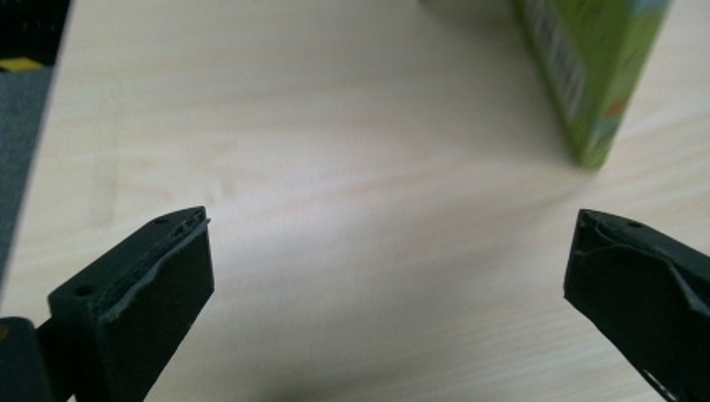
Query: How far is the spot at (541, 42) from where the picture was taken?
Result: I'd estimate 8.2 inches.
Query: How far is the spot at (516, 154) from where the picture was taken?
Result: I'd estimate 7.0 inches.
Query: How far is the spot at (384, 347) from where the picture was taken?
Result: I'd estimate 5.1 inches.
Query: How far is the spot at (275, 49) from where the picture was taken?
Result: I'd estimate 8.4 inches.
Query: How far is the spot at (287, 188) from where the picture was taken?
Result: I'd estimate 6.5 inches.
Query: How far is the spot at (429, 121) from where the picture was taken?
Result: I'd estimate 7.4 inches.
